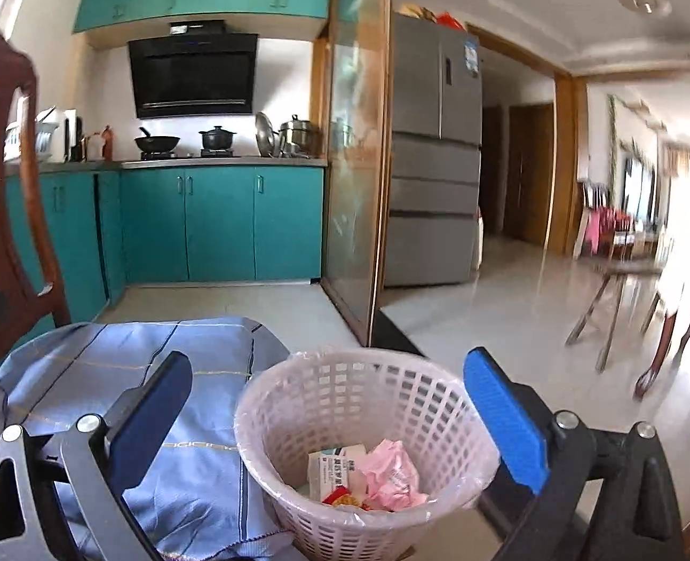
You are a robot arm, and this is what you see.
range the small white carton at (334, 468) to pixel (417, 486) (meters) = 0.12
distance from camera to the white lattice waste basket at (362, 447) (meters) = 0.46
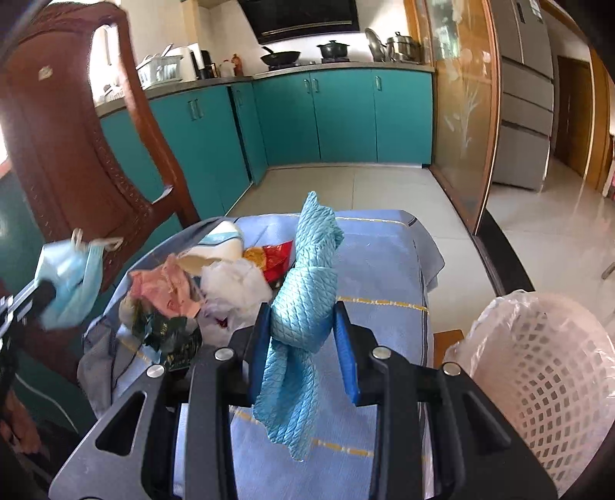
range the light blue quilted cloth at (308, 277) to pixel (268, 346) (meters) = 0.04
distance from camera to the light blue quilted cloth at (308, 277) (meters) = 0.11
